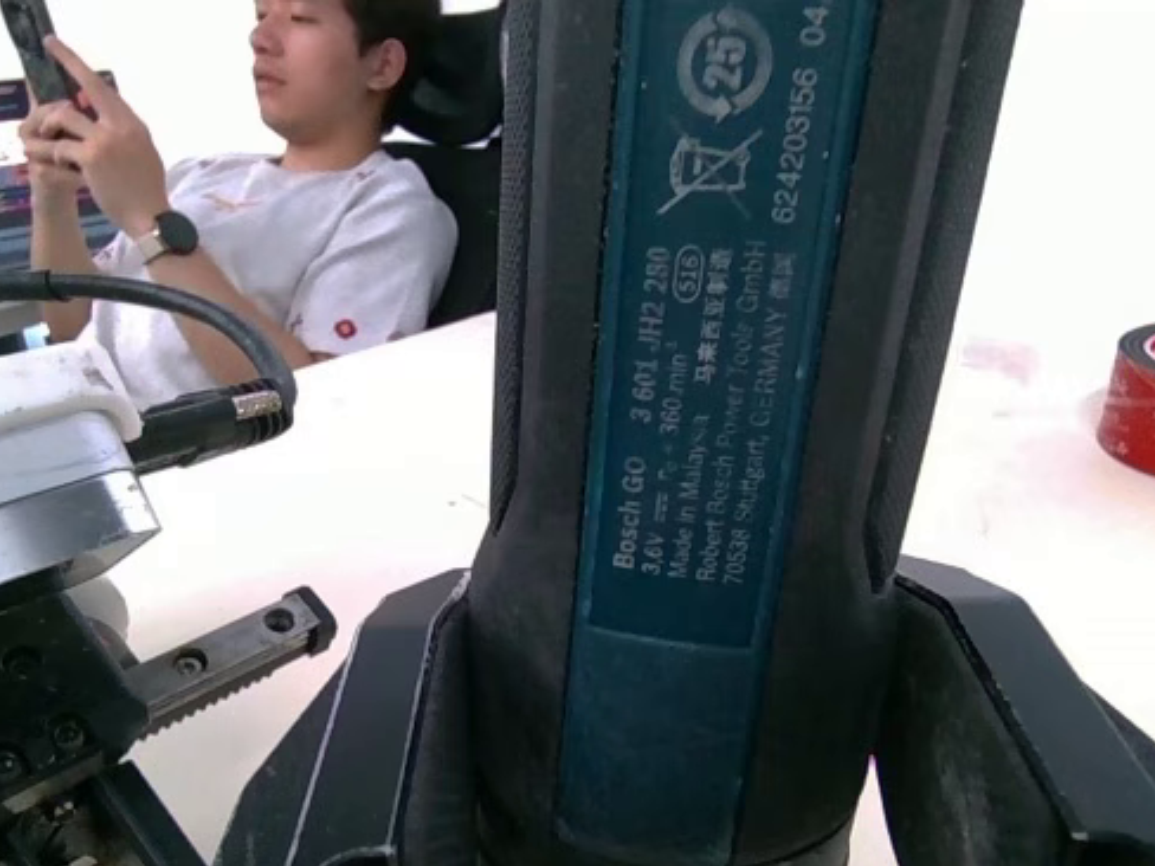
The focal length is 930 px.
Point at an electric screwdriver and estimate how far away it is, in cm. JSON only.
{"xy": [741, 183], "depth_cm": 6.1}
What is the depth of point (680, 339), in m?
0.064
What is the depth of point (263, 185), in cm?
102.6
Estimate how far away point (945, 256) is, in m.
0.064
